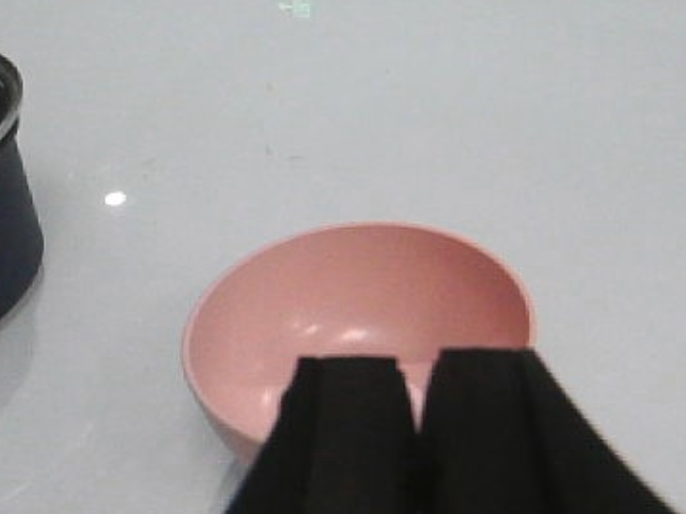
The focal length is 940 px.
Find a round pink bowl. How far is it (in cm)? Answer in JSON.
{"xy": [404, 293], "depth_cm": 42.6}
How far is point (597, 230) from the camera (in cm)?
50.6
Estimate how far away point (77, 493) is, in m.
0.374
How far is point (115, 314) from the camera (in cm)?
46.6
